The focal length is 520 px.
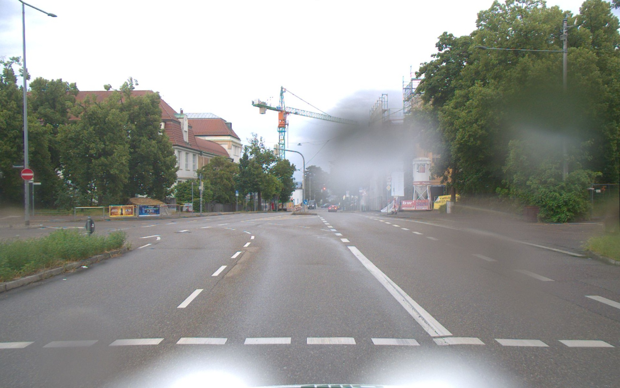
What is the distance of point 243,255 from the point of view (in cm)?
1364

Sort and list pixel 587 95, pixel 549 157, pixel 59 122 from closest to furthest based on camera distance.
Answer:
pixel 549 157 < pixel 587 95 < pixel 59 122

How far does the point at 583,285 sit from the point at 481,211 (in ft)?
102

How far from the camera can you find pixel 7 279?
30.3 ft

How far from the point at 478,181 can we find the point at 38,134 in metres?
37.7

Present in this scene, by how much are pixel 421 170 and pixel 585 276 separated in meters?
57.0

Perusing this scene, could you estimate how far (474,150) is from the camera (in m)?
35.2

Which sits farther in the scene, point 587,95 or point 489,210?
point 489,210

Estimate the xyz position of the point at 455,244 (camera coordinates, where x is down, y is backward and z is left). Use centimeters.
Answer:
(167, -1694, -454)

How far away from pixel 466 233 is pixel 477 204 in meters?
19.4

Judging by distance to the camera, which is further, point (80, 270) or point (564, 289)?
point (80, 270)

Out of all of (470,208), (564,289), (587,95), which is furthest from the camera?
(470,208)

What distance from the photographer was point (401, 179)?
67.8m

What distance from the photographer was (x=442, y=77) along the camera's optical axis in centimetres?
3994

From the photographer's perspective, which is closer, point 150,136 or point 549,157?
point 549,157

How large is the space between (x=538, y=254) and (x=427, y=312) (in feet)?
28.8

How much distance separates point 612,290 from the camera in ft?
29.8

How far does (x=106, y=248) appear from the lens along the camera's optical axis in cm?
1373

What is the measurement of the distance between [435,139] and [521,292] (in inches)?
1380

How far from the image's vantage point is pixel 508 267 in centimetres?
1163

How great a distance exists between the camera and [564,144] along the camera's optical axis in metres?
30.1

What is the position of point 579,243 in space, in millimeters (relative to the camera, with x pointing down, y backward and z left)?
(1681, -17430, -8848)

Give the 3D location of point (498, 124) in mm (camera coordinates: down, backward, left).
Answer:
(-4061, -33435, -11732)
